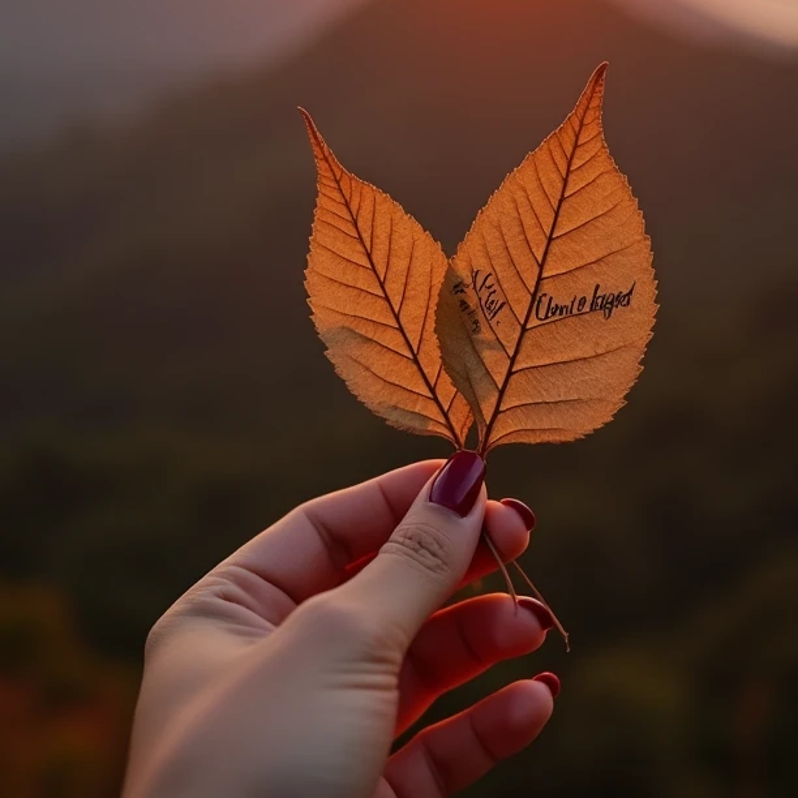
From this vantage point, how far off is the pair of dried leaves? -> 48.8 centimeters
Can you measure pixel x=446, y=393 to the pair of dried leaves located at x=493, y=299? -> 4.0 centimeters
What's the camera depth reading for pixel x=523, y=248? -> 48.3 centimeters
